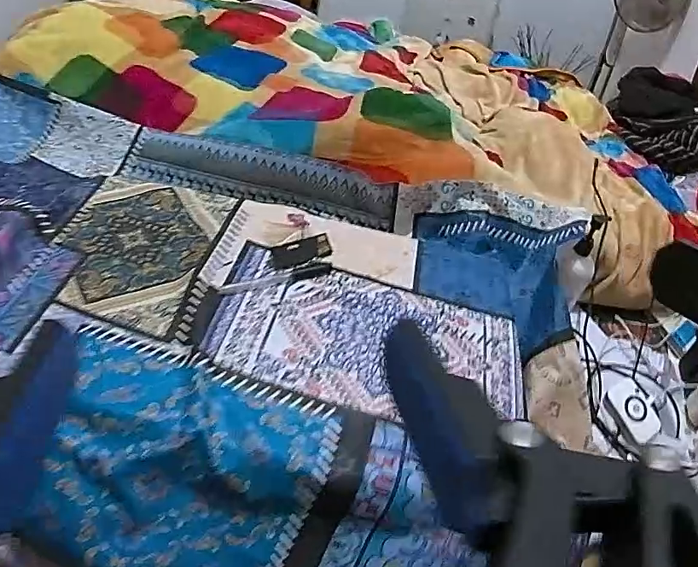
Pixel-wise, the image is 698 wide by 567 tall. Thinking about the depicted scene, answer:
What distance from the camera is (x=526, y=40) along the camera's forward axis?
85.33 inches

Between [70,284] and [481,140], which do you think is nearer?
[70,284]

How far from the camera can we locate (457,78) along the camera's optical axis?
46.15 inches

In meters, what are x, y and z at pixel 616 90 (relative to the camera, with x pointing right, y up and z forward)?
(1.251, 0.782, 2.032)

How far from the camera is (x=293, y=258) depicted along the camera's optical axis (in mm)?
562

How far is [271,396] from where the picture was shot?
43.9 centimetres

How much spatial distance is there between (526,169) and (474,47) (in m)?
0.632

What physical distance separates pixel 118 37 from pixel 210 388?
2.180 ft

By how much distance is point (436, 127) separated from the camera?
76.4cm

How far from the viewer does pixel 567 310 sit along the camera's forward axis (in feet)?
1.848

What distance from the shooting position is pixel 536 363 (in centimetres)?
55.8

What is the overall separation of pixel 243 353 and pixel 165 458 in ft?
0.399

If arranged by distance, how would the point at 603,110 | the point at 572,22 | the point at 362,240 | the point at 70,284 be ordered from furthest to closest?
the point at 572,22, the point at 603,110, the point at 362,240, the point at 70,284

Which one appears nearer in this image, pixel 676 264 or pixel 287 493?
pixel 676 264

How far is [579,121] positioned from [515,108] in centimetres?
41.9

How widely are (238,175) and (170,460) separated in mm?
439

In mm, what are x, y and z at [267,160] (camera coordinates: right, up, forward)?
(-110, 169, 698)

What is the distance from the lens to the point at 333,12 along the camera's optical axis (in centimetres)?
209.5

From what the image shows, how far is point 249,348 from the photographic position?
46.9 cm

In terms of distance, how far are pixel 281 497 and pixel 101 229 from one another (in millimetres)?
347

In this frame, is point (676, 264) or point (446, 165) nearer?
point (676, 264)

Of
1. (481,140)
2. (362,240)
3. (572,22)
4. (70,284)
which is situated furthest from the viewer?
(572,22)

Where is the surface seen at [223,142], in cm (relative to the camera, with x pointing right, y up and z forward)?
(-17.6, 20.1, 71.4)
